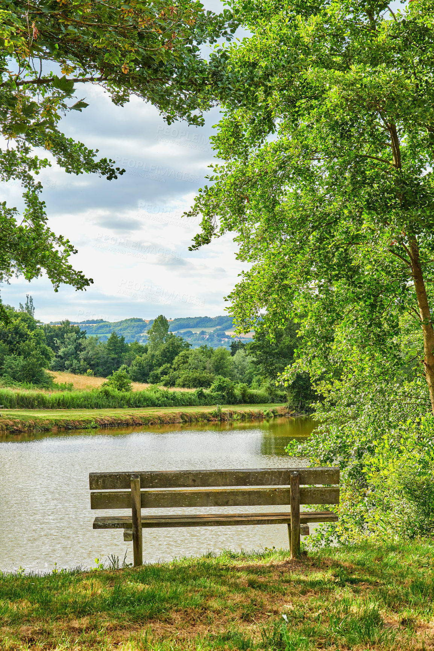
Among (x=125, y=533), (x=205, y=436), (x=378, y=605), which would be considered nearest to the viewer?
(x=378, y=605)

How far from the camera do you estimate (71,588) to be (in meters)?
4.05

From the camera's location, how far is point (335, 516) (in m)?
5.14

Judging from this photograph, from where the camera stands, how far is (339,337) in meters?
8.51

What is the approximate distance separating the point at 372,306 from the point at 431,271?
6.73ft

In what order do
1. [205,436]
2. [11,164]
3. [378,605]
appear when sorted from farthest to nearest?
1. [205,436]
2. [11,164]
3. [378,605]

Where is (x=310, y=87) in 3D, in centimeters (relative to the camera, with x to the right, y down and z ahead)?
(168, -427, 761)

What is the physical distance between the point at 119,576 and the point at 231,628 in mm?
1732

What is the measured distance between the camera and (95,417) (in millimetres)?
34750

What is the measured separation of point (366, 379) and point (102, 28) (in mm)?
7483

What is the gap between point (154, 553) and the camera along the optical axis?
9.35 meters

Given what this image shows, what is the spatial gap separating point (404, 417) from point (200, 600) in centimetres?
622

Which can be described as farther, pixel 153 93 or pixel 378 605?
pixel 153 93

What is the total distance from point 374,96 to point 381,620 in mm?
6376

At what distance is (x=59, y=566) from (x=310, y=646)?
23.2ft

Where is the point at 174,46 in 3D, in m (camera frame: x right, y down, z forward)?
(-0.41, -2.72, 4.12)

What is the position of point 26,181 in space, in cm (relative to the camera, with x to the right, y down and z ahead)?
(-385, -291, 855)

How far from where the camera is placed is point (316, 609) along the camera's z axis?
11.8 ft

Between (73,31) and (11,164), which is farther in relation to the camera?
(11,164)

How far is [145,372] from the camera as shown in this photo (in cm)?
7312

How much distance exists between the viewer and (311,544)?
957 cm

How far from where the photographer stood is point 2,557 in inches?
352

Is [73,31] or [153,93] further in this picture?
[153,93]
